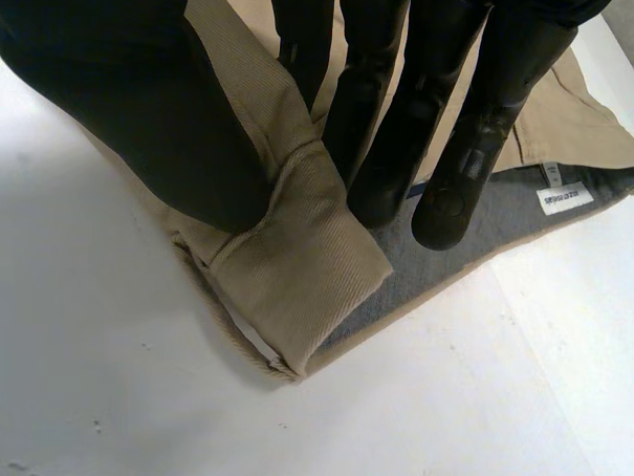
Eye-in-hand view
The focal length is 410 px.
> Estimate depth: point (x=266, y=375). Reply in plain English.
Seen from the camera, point (x=266, y=375) lies at a depth of 13.4 centimetres.
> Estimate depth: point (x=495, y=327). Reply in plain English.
Seen from the camera, point (x=495, y=327) lies at a depth of 19.9 centimetres.
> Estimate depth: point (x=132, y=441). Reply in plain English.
Seen from the camera, point (x=132, y=441) lies at a depth of 11.5 centimetres.
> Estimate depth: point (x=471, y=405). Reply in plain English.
Seen from the camera, point (x=471, y=405) lies at a depth of 17.4 centimetres.
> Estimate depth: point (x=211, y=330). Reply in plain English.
Seen from the camera, point (x=211, y=330) lies at a depth of 13.4 centimetres.
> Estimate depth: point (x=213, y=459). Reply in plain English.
Seen from the camera, point (x=213, y=459) lies at a depth of 12.2 centimetres.
